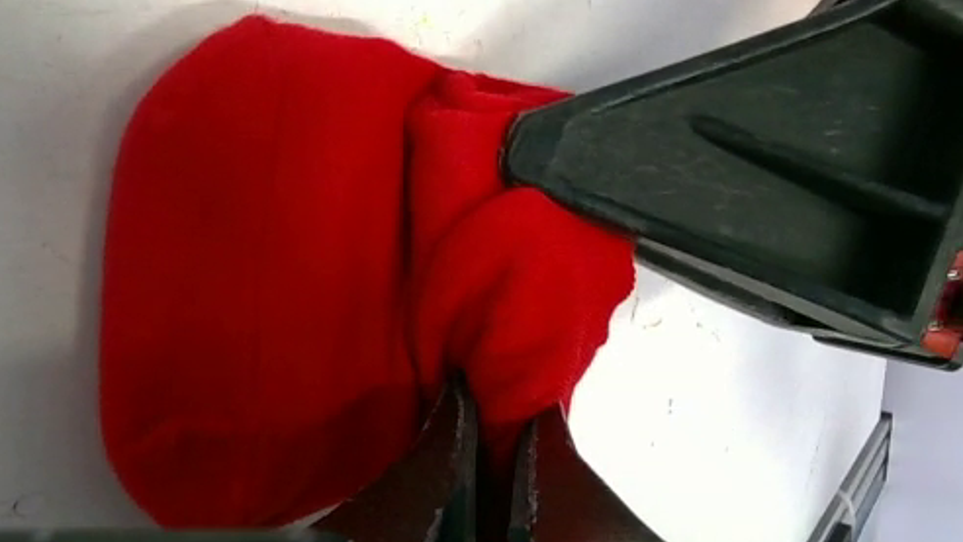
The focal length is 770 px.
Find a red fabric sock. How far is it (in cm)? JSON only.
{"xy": [323, 251], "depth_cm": 11.8}
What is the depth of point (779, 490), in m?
0.43
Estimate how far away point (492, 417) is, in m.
0.12
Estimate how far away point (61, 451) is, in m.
0.10
